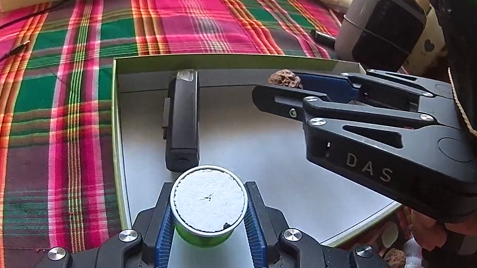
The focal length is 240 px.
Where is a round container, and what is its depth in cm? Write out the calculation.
Pixel: (207, 197)
Opposite edges: (173, 213), (247, 196)
Span in the image = √((247 − 173)² + (213 − 196)²) = 76 px
Actual span ≈ 3.3 cm
Depth = focal length × actual span ÷ span in the image = 240 × 3.3 ÷ 76 = 10.4 cm
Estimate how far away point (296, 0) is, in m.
0.38
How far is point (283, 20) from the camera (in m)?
0.31
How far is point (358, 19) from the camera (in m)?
0.22
